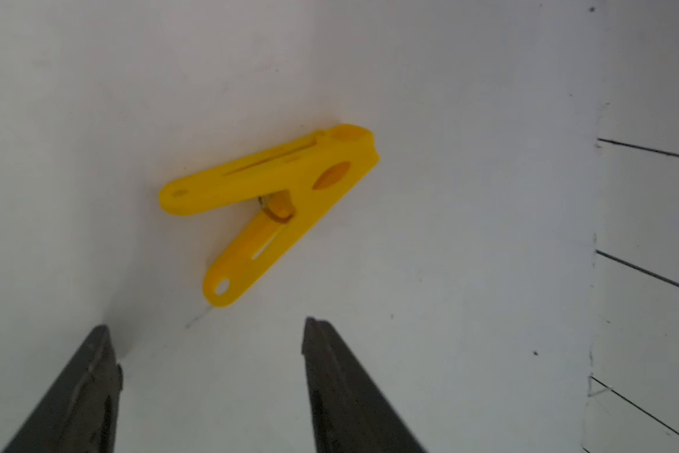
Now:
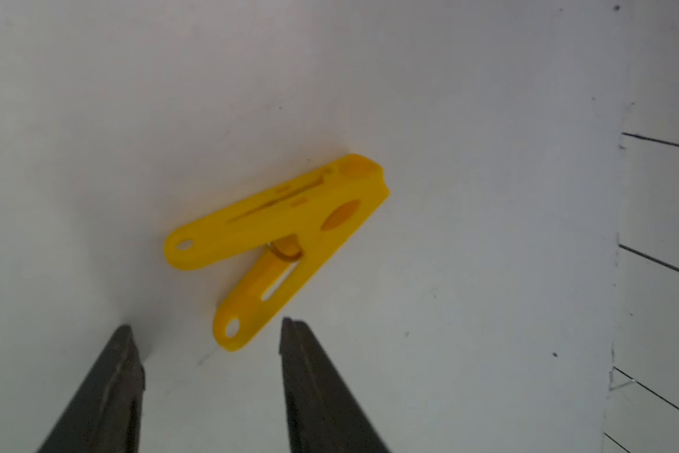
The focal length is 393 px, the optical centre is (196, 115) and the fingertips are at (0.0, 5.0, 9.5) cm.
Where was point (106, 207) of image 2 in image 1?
[103, 154]
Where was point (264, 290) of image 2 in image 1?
[255, 250]
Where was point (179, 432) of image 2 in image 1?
[163, 400]
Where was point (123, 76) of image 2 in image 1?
[127, 22]
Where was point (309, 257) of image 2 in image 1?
[299, 217]
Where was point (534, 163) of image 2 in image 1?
[517, 158]
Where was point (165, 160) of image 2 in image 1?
[164, 111]
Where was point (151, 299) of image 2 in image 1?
[142, 259]
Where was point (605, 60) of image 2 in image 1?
[581, 63]
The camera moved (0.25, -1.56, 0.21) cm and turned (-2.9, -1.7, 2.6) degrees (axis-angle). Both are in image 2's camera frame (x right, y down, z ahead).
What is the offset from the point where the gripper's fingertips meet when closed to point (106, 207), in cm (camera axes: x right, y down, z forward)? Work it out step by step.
In image 1: (103, 154)
Lens distortion: small
With the camera's turn undone = (103, 154) rotated by (2.9, 1.7, -2.6) degrees = (117, 138)
Disparity in y = 138 - 207 = -69 px
Pixels from centre = 138 - 115 = 23 px
Depth = (focal length * move down - pixels from centre * move ahead) / disparity = (393 * (-1.56) - 23 * 0.21) / (-69) = (-613.08 - 4.83) / (-69) = -617.91 / (-69) = 9.0 cm
Right of the camera = (x - centre x) * depth / focal length = (106 - 196) * 9.0 / 393 = -2.1 cm
Down from the camera = (y - centre y) * depth / focal length = (207 - 115) * 9.0 / 393 = 2.1 cm
From the fingertips = (right, down, depth) - fingertips = (-2.1, 2.1, 9.0) - (0.0, 5.0, 9.5) = (-2.1, -2.9, -0.5) cm
Between the fingers? no
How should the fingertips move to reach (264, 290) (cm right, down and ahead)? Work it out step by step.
In image 1: (255, 250)
Lens distortion: small
With the camera's turn undone = (255, 250) rotated by (2.9, 1.7, -2.6) degrees = (272, 226)
Disparity in y = 226 - 290 = -64 px
Pixels from centre = 226 - 115 = 111 px
Depth = (focal length * move down - pixels from centre * move ahead) / disparity = (393 * (-1.56) - 111 * 0.21) / (-64) = (-613.08 - 23.31) / (-64) = -636.39 / (-64) = 9.9 cm
Right of the camera ~ 1.7 cm
Down from the camera ~ 4.1 cm
From the fingertips = (right, down, depth) - fingertips = (1.7, 4.1, 9.9) - (0.0, 5.0, 9.5) = (1.7, -0.9, 0.4) cm
Between the fingers? maybe
